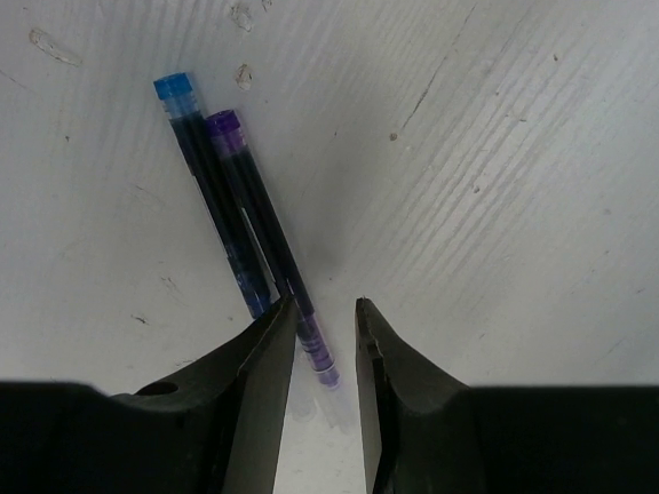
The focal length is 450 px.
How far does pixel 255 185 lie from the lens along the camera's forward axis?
0.465 ft

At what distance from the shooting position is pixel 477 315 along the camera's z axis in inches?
6.93

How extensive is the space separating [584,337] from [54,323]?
0.213 metres

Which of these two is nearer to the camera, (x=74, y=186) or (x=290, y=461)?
(x=74, y=186)

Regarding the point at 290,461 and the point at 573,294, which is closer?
the point at 573,294

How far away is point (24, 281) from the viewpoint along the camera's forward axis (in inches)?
6.38

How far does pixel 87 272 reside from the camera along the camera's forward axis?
161mm

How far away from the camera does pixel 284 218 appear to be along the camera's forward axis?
6.02 inches

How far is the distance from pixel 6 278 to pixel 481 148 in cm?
17.0

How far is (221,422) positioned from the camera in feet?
0.206

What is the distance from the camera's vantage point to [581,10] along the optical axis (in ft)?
0.406

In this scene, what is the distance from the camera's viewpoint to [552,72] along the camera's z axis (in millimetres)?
131

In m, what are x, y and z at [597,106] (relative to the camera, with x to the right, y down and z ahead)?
(0.084, -0.044, 0.136)

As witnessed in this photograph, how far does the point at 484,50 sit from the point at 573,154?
0.154 ft

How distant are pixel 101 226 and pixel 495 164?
133mm

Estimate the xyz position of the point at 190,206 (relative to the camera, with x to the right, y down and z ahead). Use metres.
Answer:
(-0.046, -0.013, 0.150)

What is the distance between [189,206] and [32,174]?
1.90 inches

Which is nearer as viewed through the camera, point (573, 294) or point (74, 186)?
point (74, 186)

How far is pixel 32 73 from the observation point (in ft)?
0.421

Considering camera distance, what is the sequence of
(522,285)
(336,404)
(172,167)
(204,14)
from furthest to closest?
1. (336,404)
2. (522,285)
3. (172,167)
4. (204,14)

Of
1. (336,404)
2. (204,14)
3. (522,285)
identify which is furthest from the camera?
(336,404)

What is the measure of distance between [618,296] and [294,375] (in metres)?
0.136

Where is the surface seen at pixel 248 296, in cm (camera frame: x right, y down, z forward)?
(-2.8, 1.8, 15.9)
